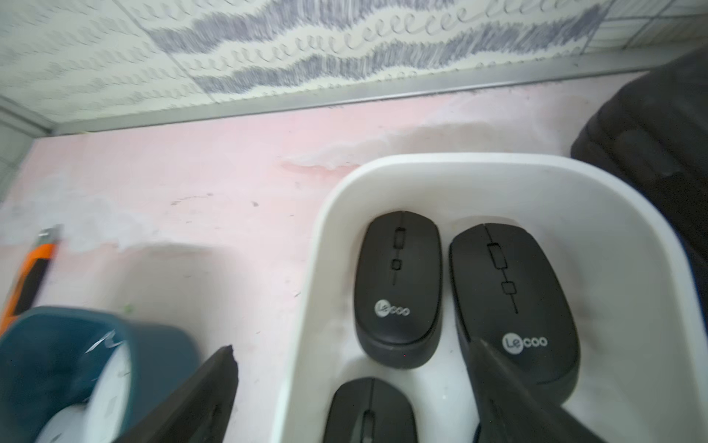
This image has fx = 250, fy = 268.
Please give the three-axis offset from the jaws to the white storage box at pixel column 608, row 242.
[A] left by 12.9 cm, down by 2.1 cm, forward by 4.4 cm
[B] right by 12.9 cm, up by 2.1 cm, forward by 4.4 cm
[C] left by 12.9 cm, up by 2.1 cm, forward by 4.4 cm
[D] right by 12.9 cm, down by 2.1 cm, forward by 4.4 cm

B

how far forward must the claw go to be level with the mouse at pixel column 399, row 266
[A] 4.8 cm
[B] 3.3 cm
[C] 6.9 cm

C

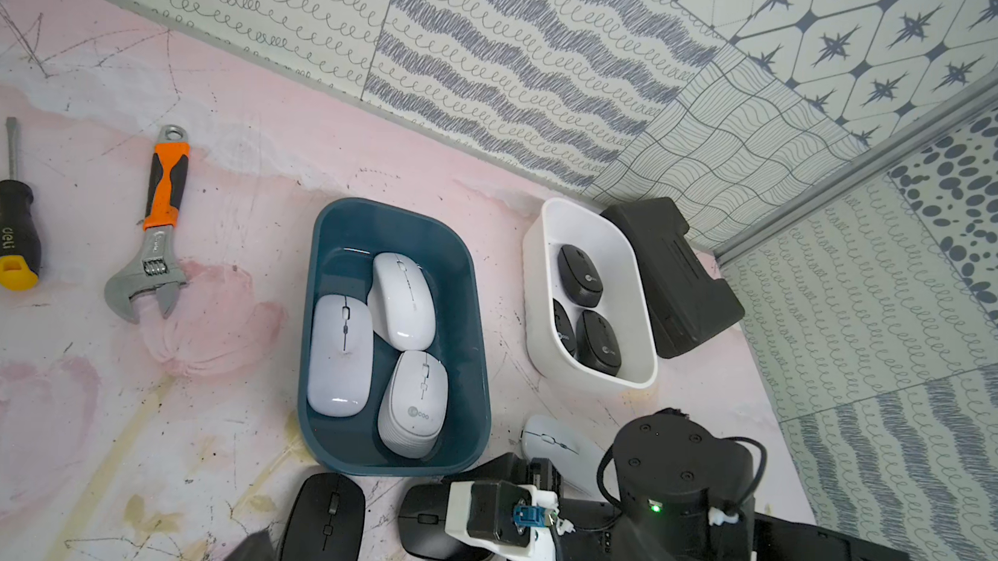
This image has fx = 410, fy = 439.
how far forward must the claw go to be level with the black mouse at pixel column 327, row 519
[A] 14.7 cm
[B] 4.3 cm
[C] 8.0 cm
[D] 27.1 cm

A

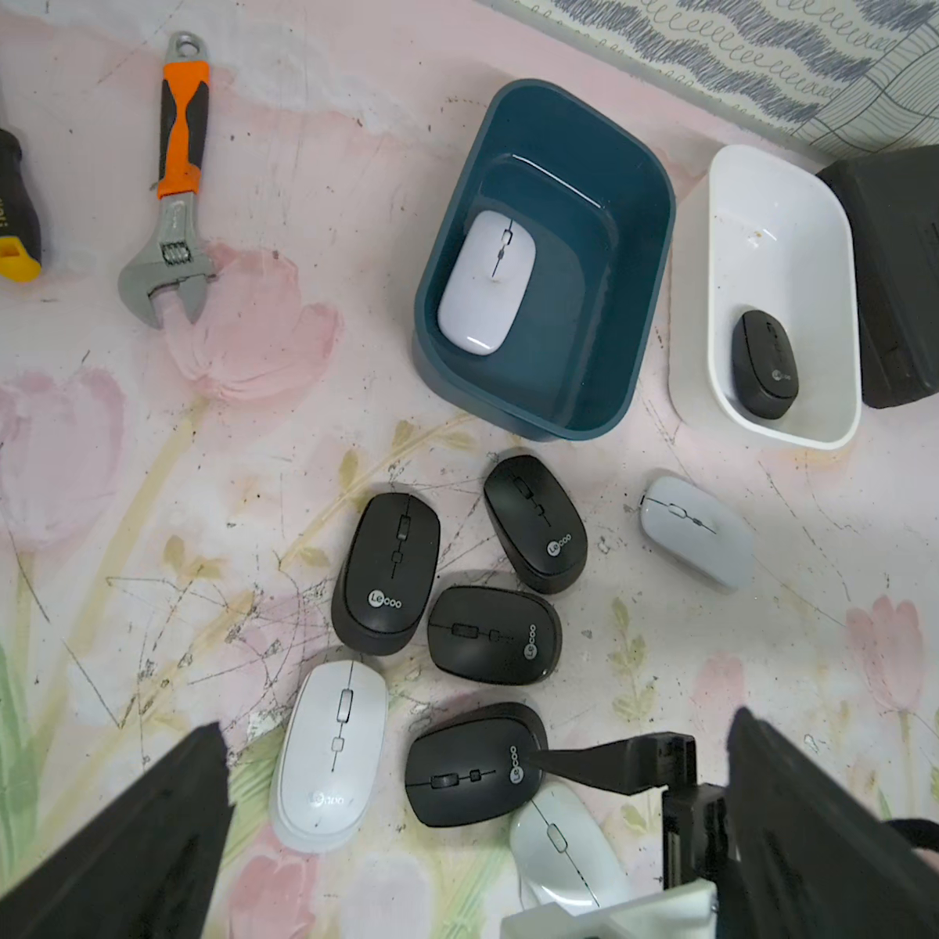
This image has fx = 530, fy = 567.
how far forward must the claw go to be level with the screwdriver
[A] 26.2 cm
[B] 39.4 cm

A

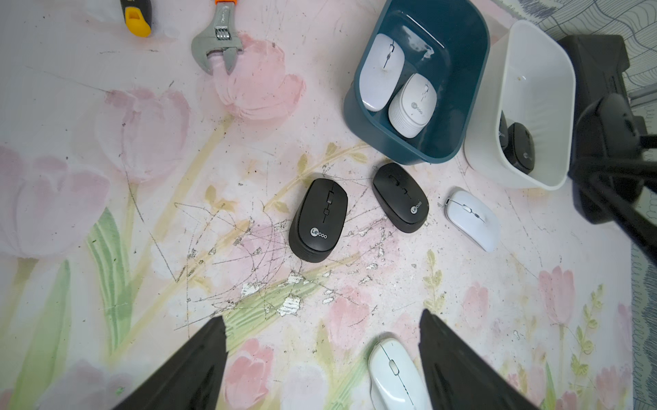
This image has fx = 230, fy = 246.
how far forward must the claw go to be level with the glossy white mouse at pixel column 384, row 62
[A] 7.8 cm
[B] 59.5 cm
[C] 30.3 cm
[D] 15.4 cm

C

